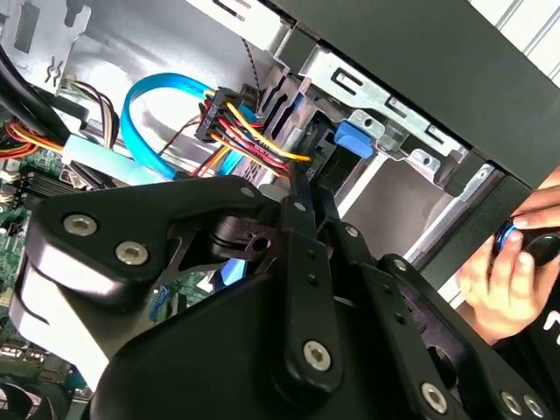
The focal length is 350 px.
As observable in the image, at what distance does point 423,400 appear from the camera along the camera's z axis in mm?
63

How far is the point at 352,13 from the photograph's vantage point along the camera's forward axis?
4.39 inches

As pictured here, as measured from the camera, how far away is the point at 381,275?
3.92 inches

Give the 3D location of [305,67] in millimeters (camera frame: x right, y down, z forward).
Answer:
(9, -50, 122)

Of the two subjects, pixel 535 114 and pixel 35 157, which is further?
pixel 35 157

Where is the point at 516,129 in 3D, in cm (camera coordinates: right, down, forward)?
(9.7, -3.2, 14.0)

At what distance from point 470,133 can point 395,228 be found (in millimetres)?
89

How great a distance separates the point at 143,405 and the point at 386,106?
123 millimetres

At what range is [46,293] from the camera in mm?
69

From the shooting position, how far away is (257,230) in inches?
4.45

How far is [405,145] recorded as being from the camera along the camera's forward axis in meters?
0.15

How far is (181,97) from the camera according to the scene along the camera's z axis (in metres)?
0.28

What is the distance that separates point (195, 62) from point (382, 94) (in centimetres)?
18.8

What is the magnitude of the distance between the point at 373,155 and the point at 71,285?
0.13 metres

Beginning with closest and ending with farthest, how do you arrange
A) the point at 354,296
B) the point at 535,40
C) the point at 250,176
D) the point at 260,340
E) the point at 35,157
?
the point at 260,340, the point at 354,296, the point at 250,176, the point at 35,157, the point at 535,40

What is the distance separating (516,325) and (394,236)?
0.998ft

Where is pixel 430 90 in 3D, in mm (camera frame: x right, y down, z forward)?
(56, -44, 128)

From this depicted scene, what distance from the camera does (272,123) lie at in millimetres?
200

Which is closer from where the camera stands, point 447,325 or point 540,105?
point 447,325

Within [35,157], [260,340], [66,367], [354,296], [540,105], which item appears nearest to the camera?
[260,340]

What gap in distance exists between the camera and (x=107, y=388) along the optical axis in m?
0.05

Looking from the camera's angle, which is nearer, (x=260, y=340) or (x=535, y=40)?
(x=260, y=340)

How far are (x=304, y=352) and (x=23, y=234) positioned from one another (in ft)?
1.08
